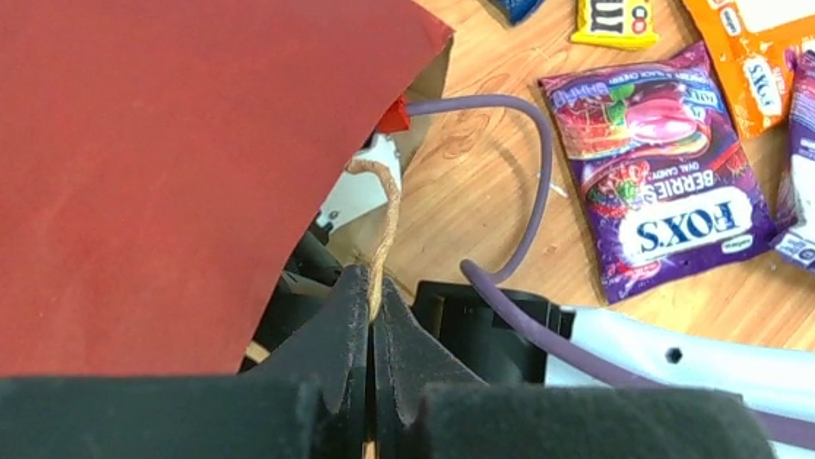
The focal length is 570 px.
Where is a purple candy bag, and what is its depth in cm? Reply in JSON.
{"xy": [671, 192], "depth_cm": 38.4}
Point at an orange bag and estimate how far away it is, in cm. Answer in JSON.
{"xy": [761, 13], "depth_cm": 43.0}
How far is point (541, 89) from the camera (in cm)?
42.5
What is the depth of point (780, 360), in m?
0.163
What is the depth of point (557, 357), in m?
0.204
